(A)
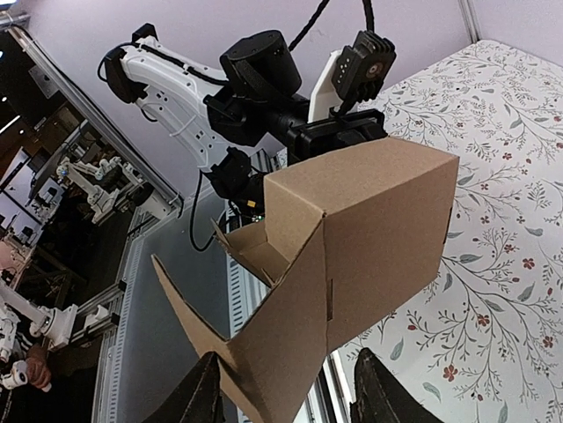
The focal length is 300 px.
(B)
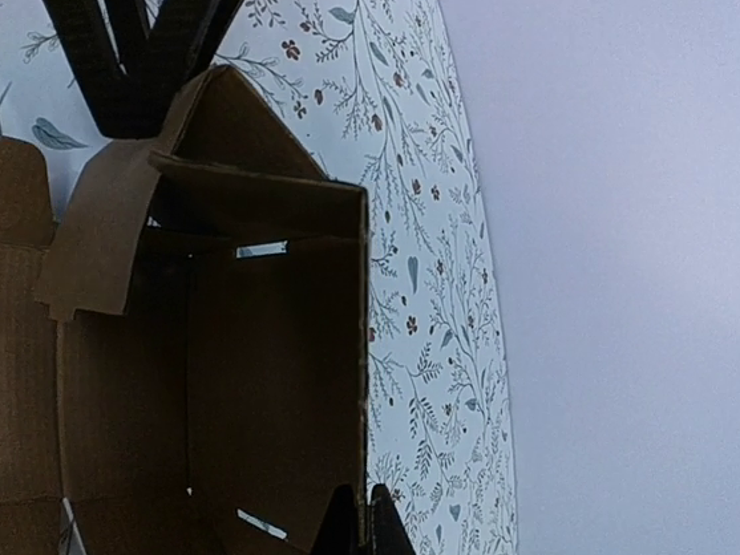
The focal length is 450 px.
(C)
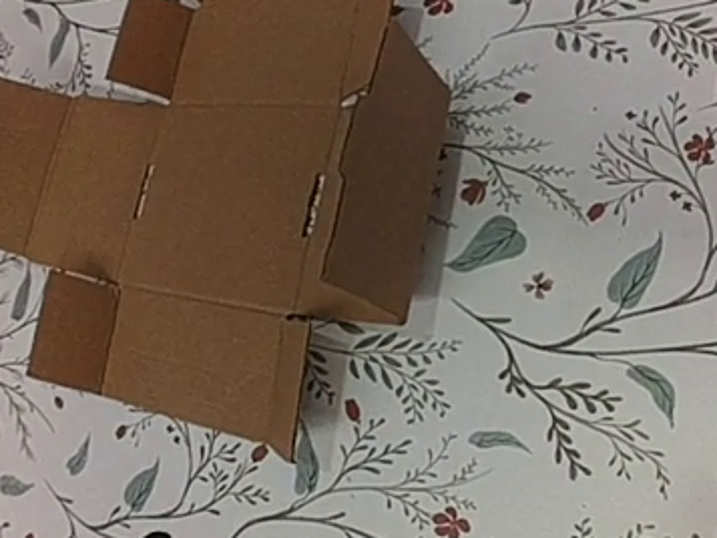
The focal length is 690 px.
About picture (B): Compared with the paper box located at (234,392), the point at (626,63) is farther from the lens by 27 cm.
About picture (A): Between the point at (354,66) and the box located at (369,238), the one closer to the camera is the box located at (369,238).
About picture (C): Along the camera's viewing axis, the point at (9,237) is 35 cm out.
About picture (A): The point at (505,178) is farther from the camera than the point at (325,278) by 24 cm.
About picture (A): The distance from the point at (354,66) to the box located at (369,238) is 12 cm.
